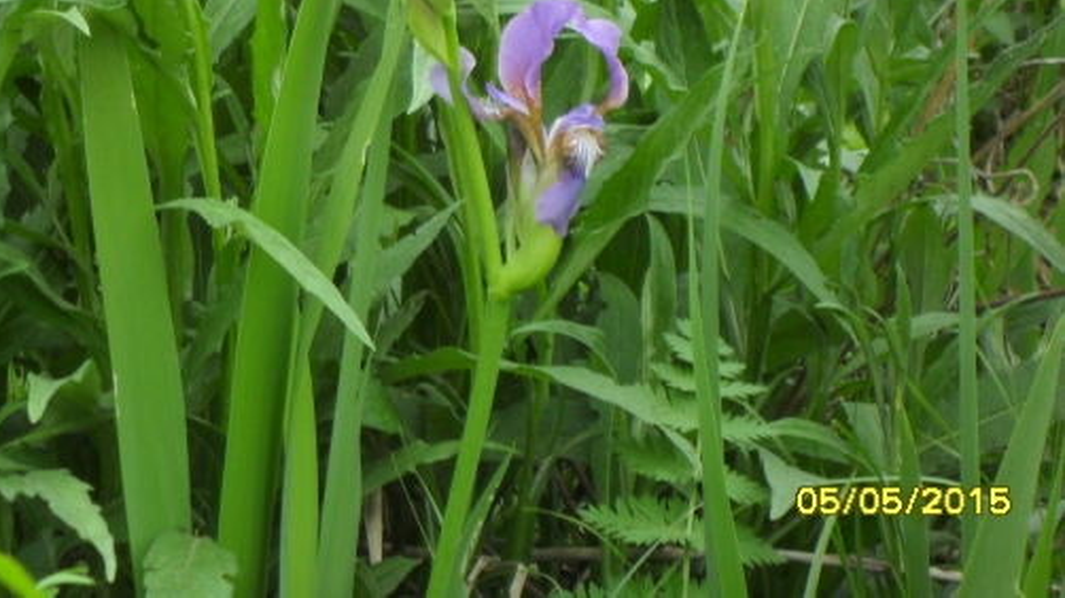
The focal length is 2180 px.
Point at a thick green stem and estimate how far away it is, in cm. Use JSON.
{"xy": [469, 185], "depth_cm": 92.7}
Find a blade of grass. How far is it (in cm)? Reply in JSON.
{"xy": [964, 253], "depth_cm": 99.3}
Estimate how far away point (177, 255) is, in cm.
105.6
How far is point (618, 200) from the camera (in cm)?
101.7
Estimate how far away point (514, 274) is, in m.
0.895
